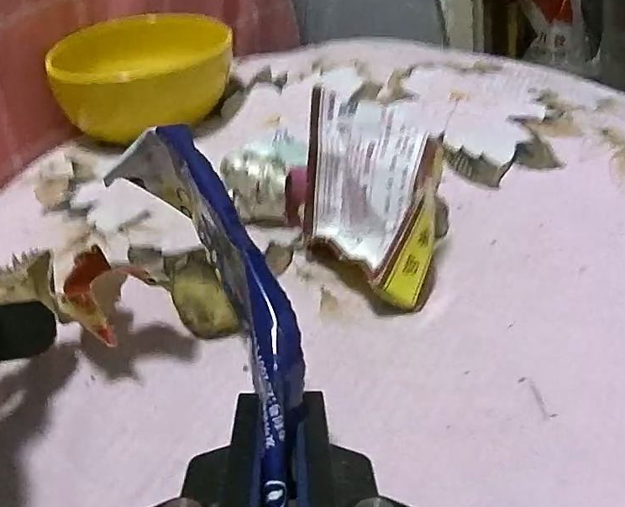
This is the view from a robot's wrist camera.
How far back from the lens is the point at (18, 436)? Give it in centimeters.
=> It's 14.5 cm away.
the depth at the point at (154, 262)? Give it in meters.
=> Roughly 0.210 m from the viewpoint.
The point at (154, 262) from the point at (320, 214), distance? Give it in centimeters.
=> 7.2 cm or so.
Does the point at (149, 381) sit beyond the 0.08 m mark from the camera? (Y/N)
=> Y
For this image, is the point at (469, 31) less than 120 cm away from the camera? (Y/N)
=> Y
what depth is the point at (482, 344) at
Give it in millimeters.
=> Around 155 mm.
